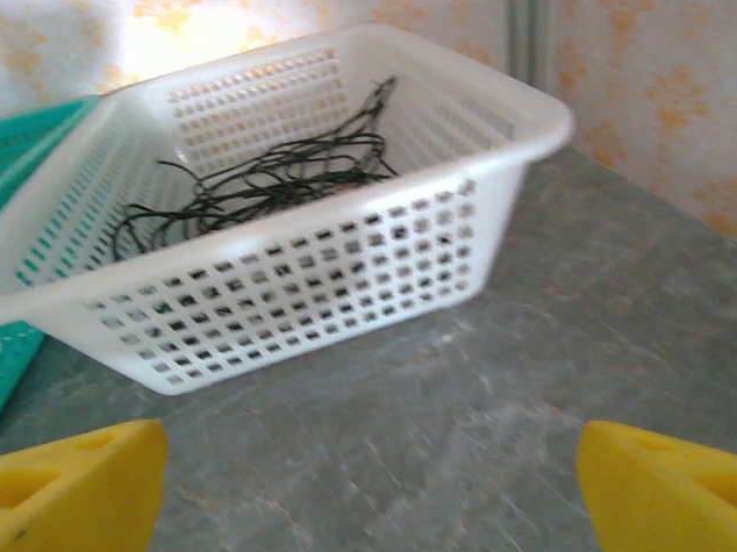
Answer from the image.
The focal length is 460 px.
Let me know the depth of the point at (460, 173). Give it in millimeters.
166 millimeters.
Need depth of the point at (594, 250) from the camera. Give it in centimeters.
27.6 centimeters.
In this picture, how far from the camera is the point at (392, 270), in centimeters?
20.8 centimeters.
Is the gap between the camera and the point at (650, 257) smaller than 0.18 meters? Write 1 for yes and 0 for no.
0
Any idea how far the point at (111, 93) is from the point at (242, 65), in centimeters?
14.1 centimeters.
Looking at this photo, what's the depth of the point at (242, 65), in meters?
0.428 meters.
